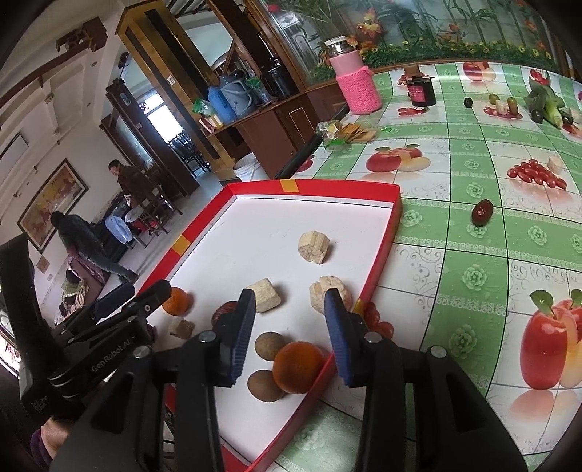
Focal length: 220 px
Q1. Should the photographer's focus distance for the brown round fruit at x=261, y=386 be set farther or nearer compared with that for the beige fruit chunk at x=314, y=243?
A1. Nearer.

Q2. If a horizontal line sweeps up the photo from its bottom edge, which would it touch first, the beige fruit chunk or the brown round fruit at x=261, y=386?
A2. The brown round fruit.

